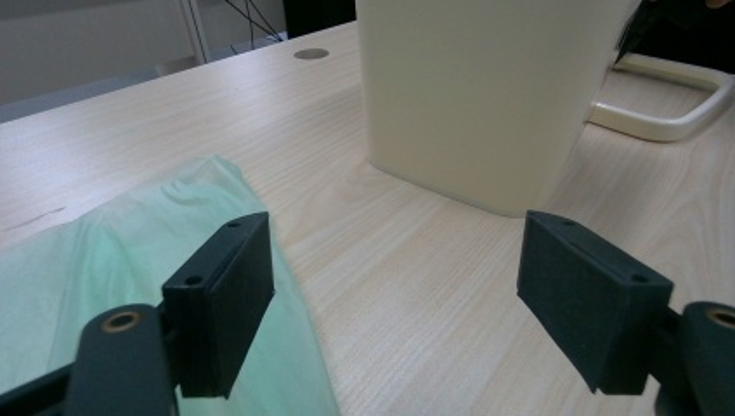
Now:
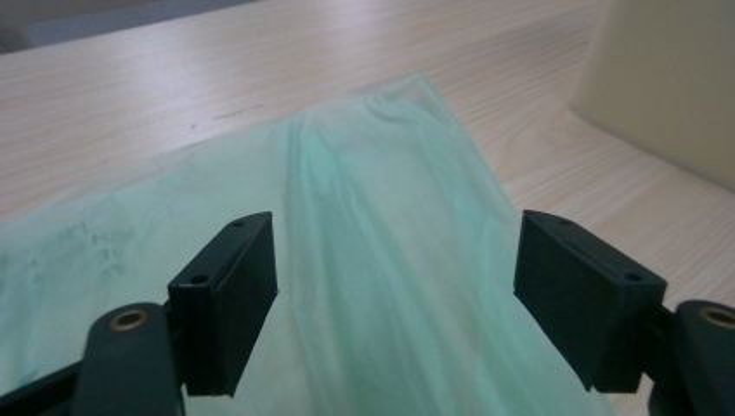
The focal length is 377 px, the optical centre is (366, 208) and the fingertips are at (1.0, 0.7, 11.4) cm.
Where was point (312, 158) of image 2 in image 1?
[96, 256]
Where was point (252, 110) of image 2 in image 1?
[51, 214]
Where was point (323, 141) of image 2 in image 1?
[113, 236]
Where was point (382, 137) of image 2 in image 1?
[176, 222]
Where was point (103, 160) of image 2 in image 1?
out of view
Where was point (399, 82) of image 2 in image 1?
[194, 165]
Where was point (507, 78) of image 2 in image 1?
[315, 142]
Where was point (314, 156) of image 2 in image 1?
[98, 254]
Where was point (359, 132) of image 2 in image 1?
[155, 220]
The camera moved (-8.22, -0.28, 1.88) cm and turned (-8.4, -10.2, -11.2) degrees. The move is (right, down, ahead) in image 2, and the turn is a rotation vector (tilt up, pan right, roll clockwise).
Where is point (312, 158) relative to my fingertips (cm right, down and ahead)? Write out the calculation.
Match in image 1: (96, 256)
Lens distortion: small
Corrected for the turn = (96, 256) rotated by (8.4, 10.2, 11.2) degrees = (188, 157)
Disparity in x = 188 − 312 = -124 px
Pixels from centre = 188 − 366 = -178 px
Depth = (focal length × move right − pixels from centre × move ahead) ÷ disparity = (377 × (-8.22) − (-178) × 1.88) ÷ (-124) = (-3098.94 − (-334.64)) ÷ (-124) = -2764.3 ÷ (-124) = 22.3 cm
Right of the camera = (x − centre x) × depth ÷ focal length = (312 − 366) × 22.3 ÷ 377 = -3.2 cm
Down from the camera = (y − centre y) × depth ÷ focal length = (158 − 208) × 22.3 ÷ 377 = -3.0 cm
From the fingertips = (right, down, depth) − fingertips = (-3.2, -3.0, 22.3) − (1.0, 0.7, 11.4) = (-4.2, -3.7, 10.9) cm
Would closing now pinch that exact spot? no
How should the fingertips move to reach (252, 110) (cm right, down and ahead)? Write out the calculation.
Match in image 1: (51, 214)
Lens distortion: small
Corrected for the turn = (51, 214) rotated by (8.4, 10.2, 11.2) degrees = (156, 112)
Disparity in x = 156 − 252 = -96 px
Pixels from centre = 156 − 366 = -210 px
Depth = (focal length × move right − pixels from centre × move ahead) ÷ disparity = (377 × (-8.22) − (-210) × 1.88) ÷ (-96) = (-3098.94 − (-394.8)) ÷ (-96) = -2704.14 ÷ (-96) = 28.2 cm
Right of the camera = (x − centre x) × depth ÷ focal length = (252 − 366) × 28.2 ÷ 377 = -8.5 cm
Down from the camera = (y − centre y) × depth ÷ focal length = (110 − 208) × 28.2 ÷ 377 = -7.3 cm
From the fingertips = (right, down, depth) − fingertips = (-8.5, -7.3, 28.2) − (1.0, 0.7, 11.4) = (-9.5, -8.0, 16.8) cm
Would closing now pinch that exact spot? no
